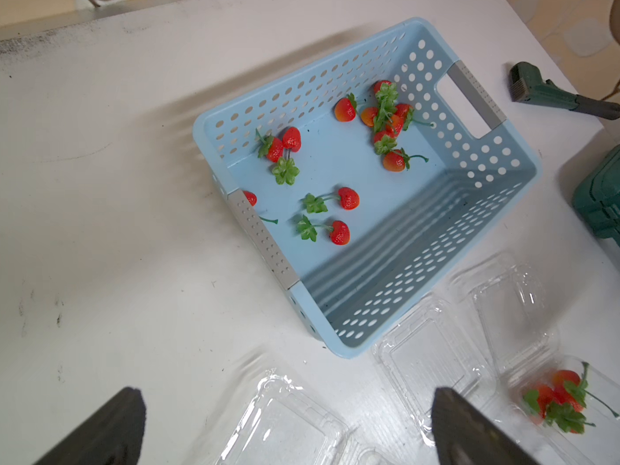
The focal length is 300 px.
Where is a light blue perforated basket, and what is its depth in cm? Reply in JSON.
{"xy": [426, 211], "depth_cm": 35.5}
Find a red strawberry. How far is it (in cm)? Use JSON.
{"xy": [349, 199], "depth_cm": 32.4}
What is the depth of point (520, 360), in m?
0.332
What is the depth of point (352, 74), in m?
0.335
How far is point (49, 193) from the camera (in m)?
0.273
